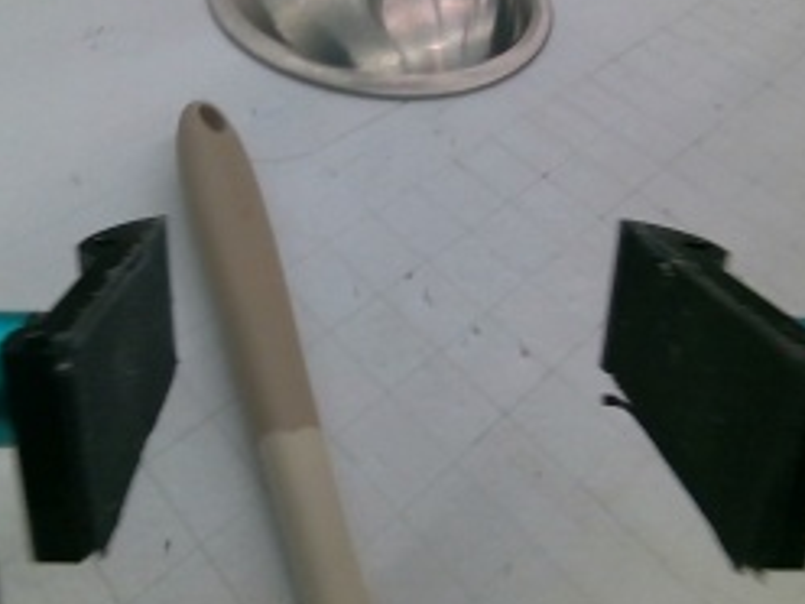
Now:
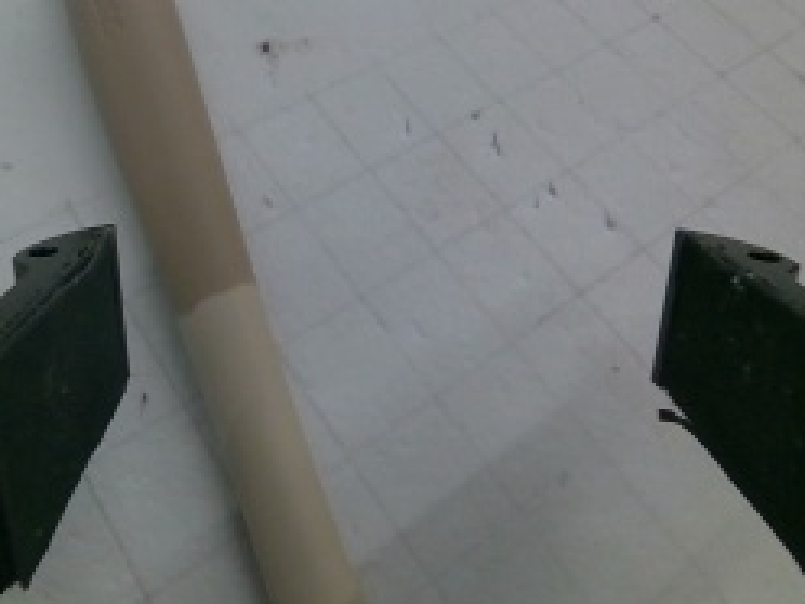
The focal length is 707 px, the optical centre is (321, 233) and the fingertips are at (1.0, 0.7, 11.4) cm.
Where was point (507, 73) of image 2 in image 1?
[431, 236]
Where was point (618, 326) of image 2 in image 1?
[538, 437]
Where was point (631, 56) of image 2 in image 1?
[528, 210]
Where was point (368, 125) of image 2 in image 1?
[324, 294]
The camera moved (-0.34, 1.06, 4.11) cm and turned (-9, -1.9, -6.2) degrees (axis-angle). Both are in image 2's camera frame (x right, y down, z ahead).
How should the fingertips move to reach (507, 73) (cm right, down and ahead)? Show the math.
Match in image 1: (431, 236)
Lens distortion: small
Without the rotation = (431, 236) rotated by (9, 1.9, 6.2) degrees = (462, 137)
Disparity in y = 137 - 73 = 64 px
Pixels from centre = 137 - 233 = -96 px
Depth = (focal length · move down - pixels from centre · move ahead) / disparity = (707 · 1.06 - (-96) · 4.11) / 64 = (749.42 - (-394.56)) / 64 = 1143.98 / 64 = 17.9 cm
Right of the camera = (x - centre x) · depth / focal length = (507 - 321) · 17.9 / 707 = 4.7 cm
Down from the camera = (y - centre y) · depth / focal length = (73 - 233) · 17.9 / 707 = -4.1 cm
From the fingertips = (right, down, depth) - fingertips = (4.7, -4.1, 17.9) - (1.0, 0.7, 11.4) = (3.7, -4.8, 6.5) cm
Between the fingers? no
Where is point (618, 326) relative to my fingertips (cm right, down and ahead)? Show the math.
Match in image 1: (538, 437)
Lens distortion: small
Without the rotation = (538, 437) rotated by (9, 1.9, 6.2) degrees = (539, 345)
Disparity in x = 539 - 618 = -79 px
Pixels from centre = 539 - 321 = 218 px
Depth = (focal length · move right - pixels from centre · move ahead) / disparity = (707 · (-0.34) - 218 · 4.11) / (-79) = (-240.38 - 895.98) / (-79) = -1136.36 / (-79) = 14.4 cm
Right of the camera = (x - centre x) · depth / focal length = (618 - 321) · 14.4 / 707 = 6.0 cm
Down from the camera = (y - centre y) · depth / focal length = (326 - 233) · 14.4 / 707 = 1.9 cm
From the fingertips = (right, down, depth) - fingertips = (6.0, 1.9, 14.4) - (1.0, 0.7, 11.4) = (5.0, 1.2, 3.0) cm
Between the fingers? no
